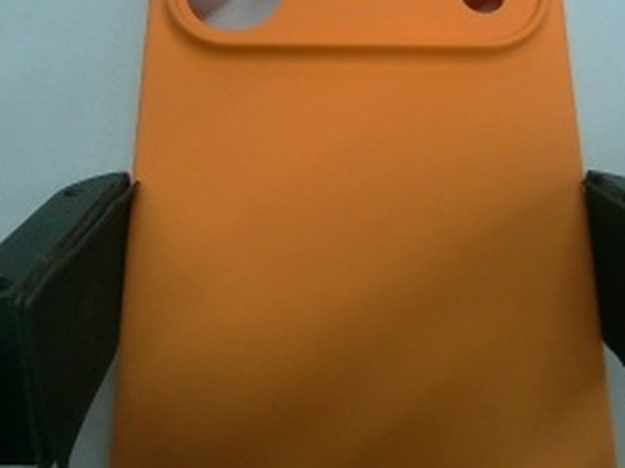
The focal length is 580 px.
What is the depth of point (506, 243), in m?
0.084
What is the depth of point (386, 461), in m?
0.076
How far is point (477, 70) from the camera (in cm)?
9.0
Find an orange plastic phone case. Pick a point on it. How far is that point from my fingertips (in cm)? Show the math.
Where the fingertips would meet: pixel (342, 211), depth ≈ 11.4 cm
Orange plastic phone case: pixel (360, 344), depth ≈ 8.0 cm
Forward = object depth - fingertip depth = 8.0 - 11.4 = -3.4 cm
Right of the fingertips ≈ 0.0 cm
Down from the fingertips ≈ 1.6 cm
Total distance = √(forward² + right² + down²) = √((-3.4)² + 0.0² + 1.6²) = 3.8 cm
